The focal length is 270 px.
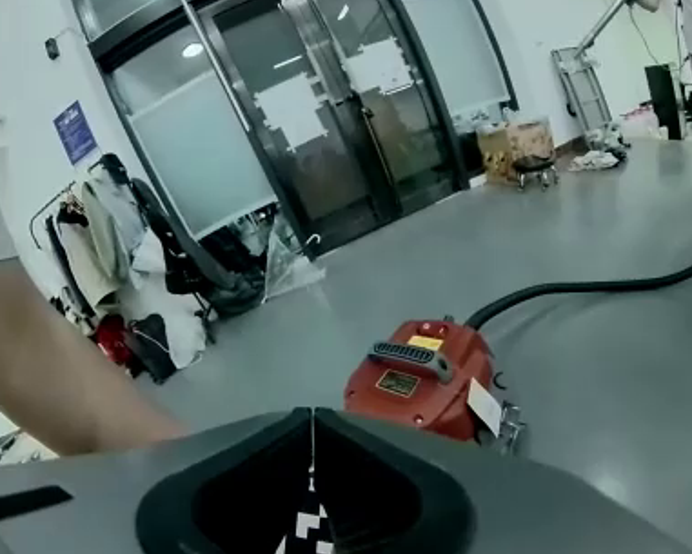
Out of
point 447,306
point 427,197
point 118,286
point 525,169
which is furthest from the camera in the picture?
point 427,197

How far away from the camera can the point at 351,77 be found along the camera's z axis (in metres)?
2.003

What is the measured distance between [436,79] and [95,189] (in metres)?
2.858

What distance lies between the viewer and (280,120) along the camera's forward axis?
200.4cm

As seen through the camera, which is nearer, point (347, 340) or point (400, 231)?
point (347, 340)

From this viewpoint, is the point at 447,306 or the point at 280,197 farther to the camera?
the point at 280,197

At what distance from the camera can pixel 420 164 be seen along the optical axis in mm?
2389

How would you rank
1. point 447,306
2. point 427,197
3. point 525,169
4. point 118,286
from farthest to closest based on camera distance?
point 427,197 > point 525,169 > point 118,286 > point 447,306

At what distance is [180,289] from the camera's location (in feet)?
5.370

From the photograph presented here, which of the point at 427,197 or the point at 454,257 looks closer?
the point at 454,257

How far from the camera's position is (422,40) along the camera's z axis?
203.2cm

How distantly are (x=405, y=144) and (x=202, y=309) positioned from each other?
87.43 inches

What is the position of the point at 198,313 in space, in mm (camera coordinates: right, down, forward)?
(-1141, 291, 1947)

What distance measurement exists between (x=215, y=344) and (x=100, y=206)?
1.197 meters

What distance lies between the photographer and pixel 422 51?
2025 millimetres

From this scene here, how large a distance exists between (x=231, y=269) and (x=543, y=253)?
2.364 m

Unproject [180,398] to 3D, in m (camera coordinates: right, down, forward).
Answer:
(-0.937, 0.717, 1.343)

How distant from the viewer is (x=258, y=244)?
242.2cm

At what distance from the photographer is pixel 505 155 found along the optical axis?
2.131 meters

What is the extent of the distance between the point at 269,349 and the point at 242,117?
1782 millimetres

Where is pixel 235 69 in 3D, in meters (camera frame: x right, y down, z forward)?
(-0.844, -1.671, 1.768)

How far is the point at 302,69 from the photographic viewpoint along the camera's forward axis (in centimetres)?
189.8

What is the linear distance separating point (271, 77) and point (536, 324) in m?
2.394
